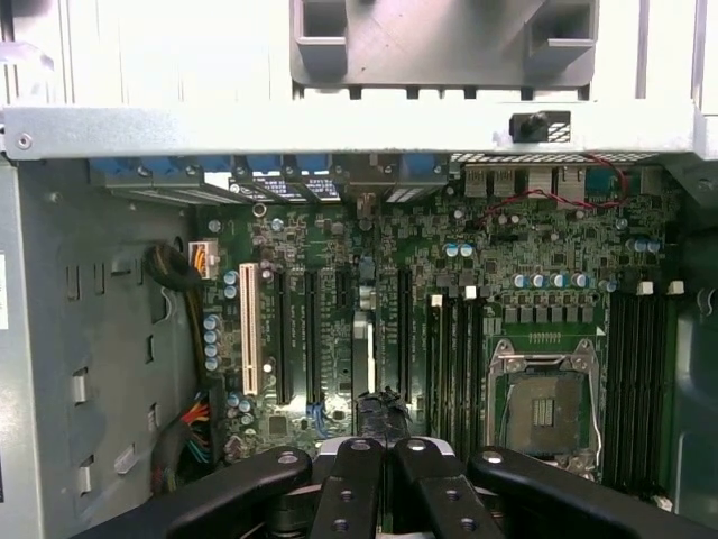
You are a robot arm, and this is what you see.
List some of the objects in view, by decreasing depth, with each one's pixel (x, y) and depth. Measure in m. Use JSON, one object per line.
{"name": "green computer motherboard", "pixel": [490, 323], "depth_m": 0.297}
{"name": "black memory slot", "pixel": [311, 277], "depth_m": 0.293}
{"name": "black memory slot", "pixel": [405, 281], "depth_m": 0.292}
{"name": "blue capacitor", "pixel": [559, 281], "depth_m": 0.292}
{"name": "black memory slot", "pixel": [282, 302], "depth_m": 0.292}
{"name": "blue capacitor", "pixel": [211, 322], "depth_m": 0.291}
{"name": "blue capacitor", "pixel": [210, 337], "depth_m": 0.291}
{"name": "blue capacitor", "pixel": [451, 249], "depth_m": 0.291}
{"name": "beige expansion slot", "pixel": [248, 272], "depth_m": 0.283}
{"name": "red cable", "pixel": [620, 175], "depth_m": 0.279}
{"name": "multicolored wire bundle", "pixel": [196, 418], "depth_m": 0.267}

